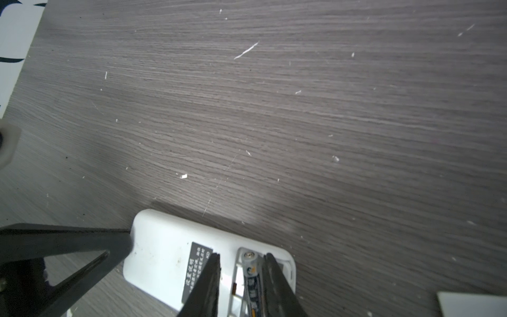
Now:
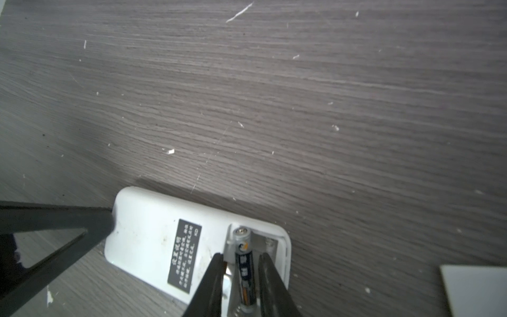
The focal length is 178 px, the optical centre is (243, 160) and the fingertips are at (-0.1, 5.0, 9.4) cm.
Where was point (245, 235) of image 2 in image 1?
[253, 259]
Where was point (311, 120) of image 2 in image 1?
[313, 150]
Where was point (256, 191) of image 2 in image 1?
[263, 216]
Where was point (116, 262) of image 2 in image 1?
[133, 280]
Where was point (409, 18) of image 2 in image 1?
[400, 60]
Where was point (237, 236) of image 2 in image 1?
[245, 260]
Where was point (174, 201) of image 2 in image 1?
[187, 224]
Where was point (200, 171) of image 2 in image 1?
[210, 195]
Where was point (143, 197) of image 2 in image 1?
[158, 220]
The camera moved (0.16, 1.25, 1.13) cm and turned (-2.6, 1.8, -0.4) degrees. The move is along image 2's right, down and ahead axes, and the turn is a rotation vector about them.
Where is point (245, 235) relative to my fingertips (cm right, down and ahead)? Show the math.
In image 1: (253, 259)
Lens distortion: small, but non-square pixels can throw off triangulation
Depth by eye ≈ 9.0 cm
Right of the camera ≈ 0.1 cm
Down from the camera ≈ 3.6 cm
Offset = (right, down, depth) − fingertips = (0.1, 3.6, 9.0) − (-0.1, 5.0, 9.4) = (0.2, -1.4, -0.4) cm
Between the fingers? maybe
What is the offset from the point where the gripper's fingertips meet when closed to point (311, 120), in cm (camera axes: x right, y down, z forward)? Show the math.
In image 1: (313, 150)
Lens distortion: small
Without the rotation = (313, 150) rotated by (2.6, -1.8, 0.4) degrees = (307, 143)
Parallax in y = 143 − 120 = 23 px
Pixels from centre = 143 − 160 = -17 px
Depth = (focal length × move down − pixels from centre × move ahead) / parallax = (178 × 1.25 − (-17) × 1.13) / 23 = (222.5 − (-19.21)) / 23 = 241.71 / 23 = 10.5 cm
Right of the camera ≈ 4.0 cm
Down from the camera ≈ -2.2 cm
Offset = (right, down, depth) − fingertips = (4.0, -2.2, 10.5) − (-0.1, 5.0, 9.4) = (4.1, -7.2, 1.1) cm
Between the fingers? no
